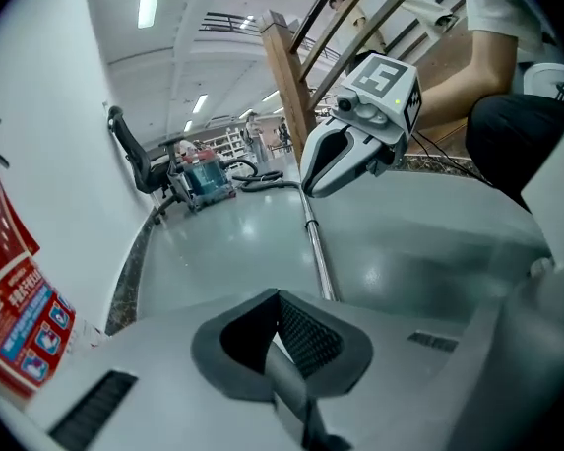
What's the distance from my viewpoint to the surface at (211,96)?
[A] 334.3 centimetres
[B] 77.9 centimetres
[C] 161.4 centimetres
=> A
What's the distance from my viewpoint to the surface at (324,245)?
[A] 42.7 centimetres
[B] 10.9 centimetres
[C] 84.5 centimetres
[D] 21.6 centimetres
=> A
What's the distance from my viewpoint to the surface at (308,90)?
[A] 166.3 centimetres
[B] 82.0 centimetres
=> B
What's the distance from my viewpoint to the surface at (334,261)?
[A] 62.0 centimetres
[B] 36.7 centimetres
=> B
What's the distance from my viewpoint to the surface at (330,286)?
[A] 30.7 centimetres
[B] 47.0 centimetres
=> A
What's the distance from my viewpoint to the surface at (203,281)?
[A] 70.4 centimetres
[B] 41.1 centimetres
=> B
